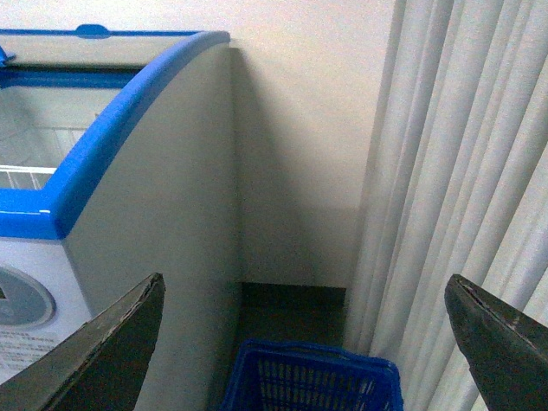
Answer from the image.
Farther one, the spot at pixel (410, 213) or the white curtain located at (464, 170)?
spot at pixel (410, 213)

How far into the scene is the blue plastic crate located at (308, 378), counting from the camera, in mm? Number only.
686

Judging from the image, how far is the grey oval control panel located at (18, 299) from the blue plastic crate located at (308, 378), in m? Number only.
0.565

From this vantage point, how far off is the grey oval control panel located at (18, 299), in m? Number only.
0.274

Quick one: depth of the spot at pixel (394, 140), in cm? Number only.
56.1

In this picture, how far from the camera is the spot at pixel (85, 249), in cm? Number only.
26.5

